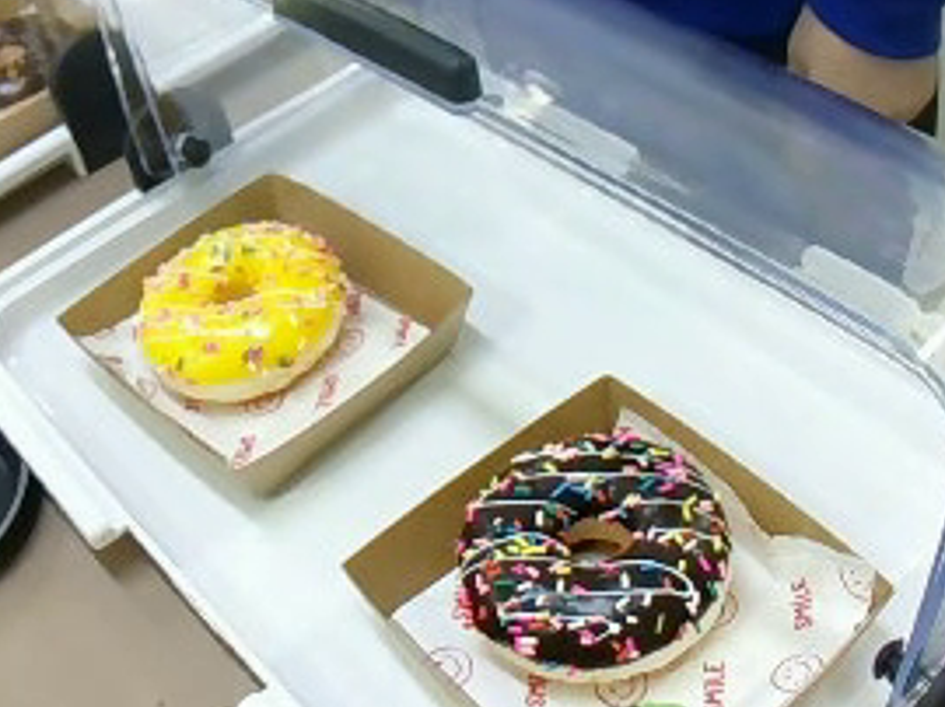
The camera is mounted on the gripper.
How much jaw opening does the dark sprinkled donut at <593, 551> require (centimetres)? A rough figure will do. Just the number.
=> 9
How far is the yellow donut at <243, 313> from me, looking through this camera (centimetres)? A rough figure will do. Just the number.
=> 54
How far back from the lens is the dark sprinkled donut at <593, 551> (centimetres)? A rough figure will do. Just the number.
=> 42
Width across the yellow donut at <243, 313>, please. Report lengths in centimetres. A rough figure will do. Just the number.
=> 9
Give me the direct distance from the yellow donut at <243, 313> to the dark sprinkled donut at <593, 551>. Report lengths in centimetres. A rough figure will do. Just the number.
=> 19
